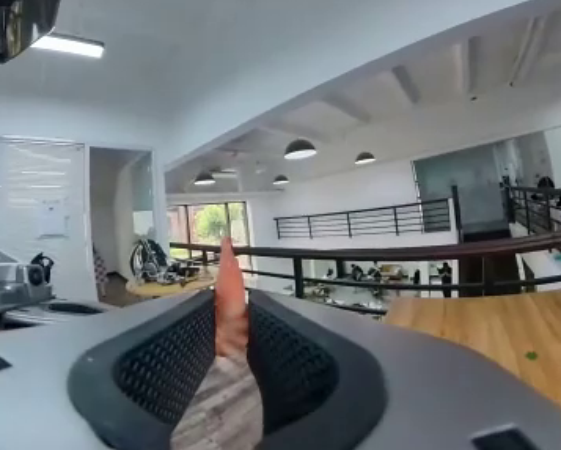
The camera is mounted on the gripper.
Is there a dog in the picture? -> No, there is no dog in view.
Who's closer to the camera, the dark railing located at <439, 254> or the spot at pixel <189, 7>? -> dark railing located at <439, 254>
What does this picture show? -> A gripper with two dark, textured jaws is around an orange pointed object, in an upper-level indoor space with railings overlooking a lower work area.
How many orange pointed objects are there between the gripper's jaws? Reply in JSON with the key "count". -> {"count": 1}
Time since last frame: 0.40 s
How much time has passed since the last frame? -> 0.40 s have passed since the last frame.
